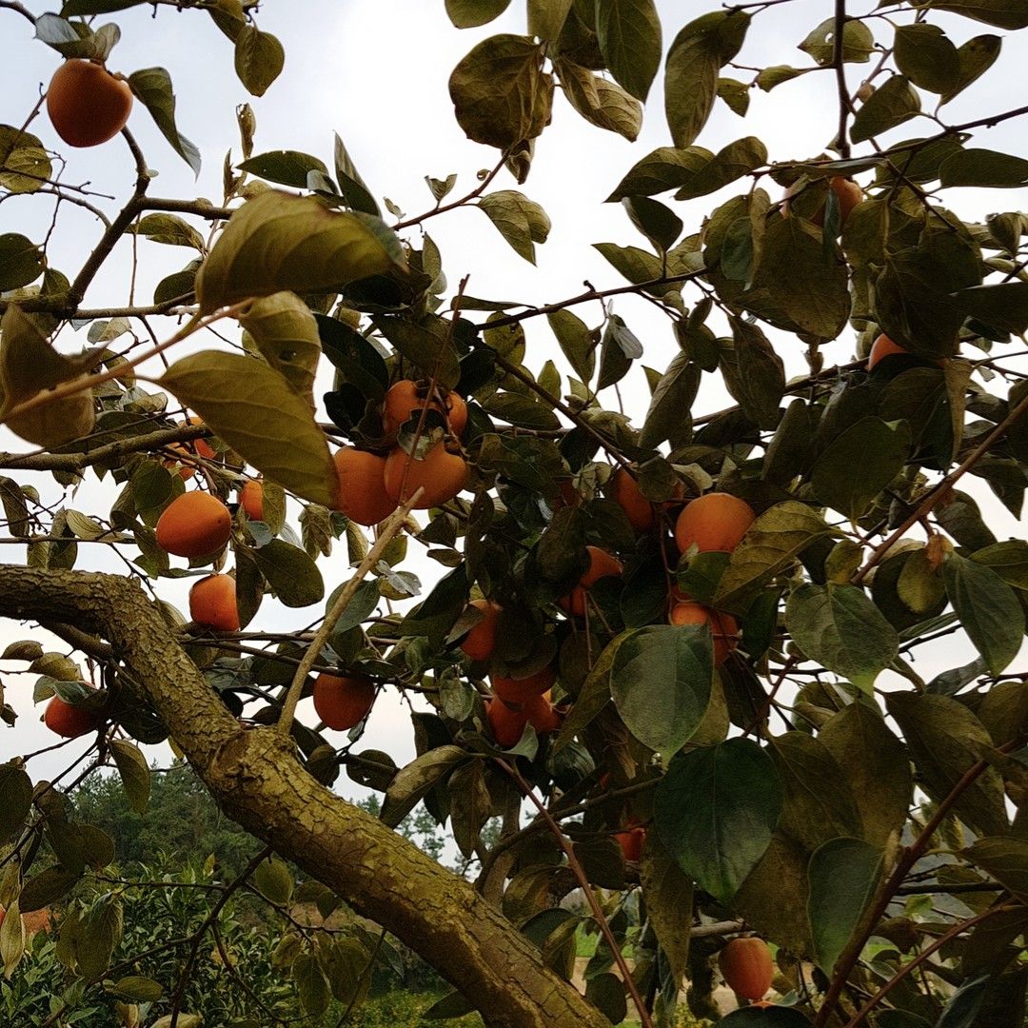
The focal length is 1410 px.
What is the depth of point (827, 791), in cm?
109.4
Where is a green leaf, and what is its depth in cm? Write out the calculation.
Position in the image: (293, 251)
Opposite edges: (201, 267), (394, 234)
Apparent size = √((394 - 201)² + (267 - 234)²) = 196 px
Actual size ≈ 11.0 cm
Depth = focal length · actual size / apparent size = 1410 · 11.0 / 196 = 79.1 cm
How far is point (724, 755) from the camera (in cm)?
103.8
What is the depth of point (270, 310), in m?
0.834
